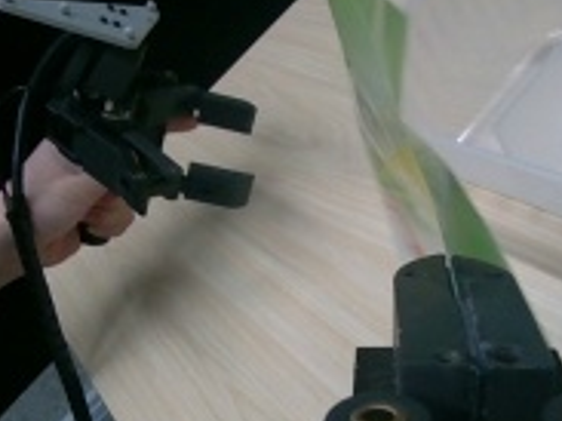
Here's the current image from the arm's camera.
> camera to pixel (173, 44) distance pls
118.5 cm.
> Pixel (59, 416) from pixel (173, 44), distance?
86.4 cm.
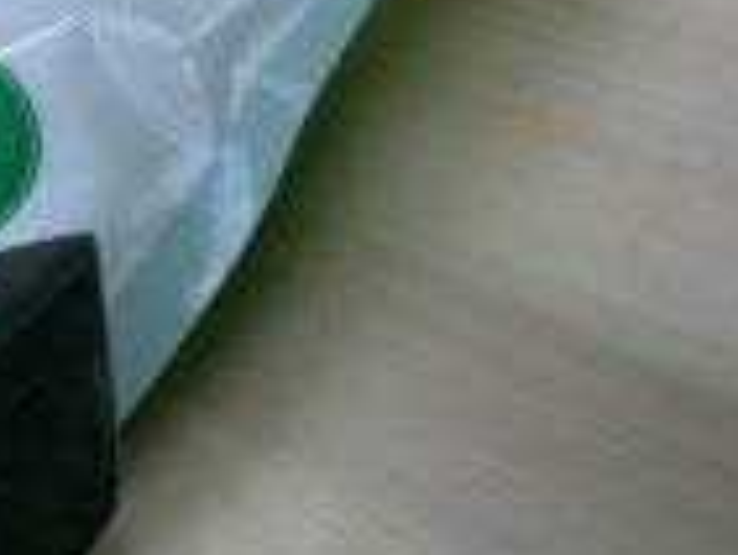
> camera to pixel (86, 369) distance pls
8.9 cm.
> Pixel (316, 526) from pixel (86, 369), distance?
7.5 cm.
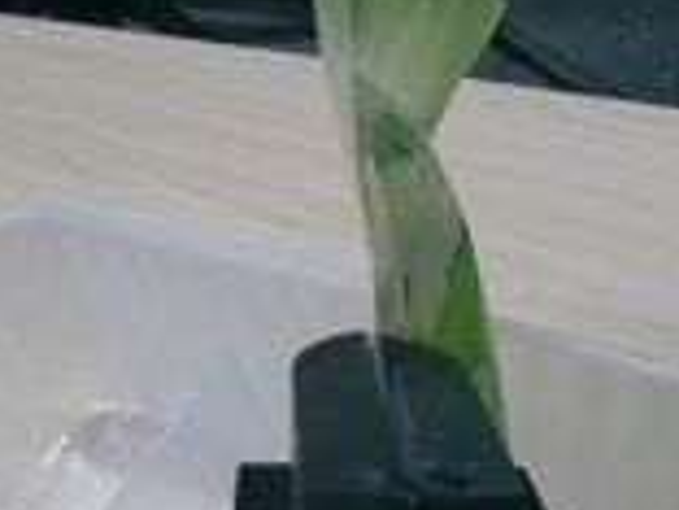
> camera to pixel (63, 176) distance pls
46.7 cm.
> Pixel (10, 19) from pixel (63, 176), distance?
18.2 cm.
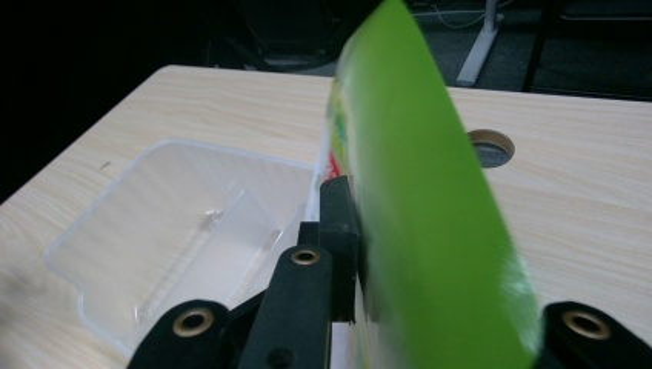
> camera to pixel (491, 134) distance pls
31.8 cm.
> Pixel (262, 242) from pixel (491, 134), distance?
23.6 cm.
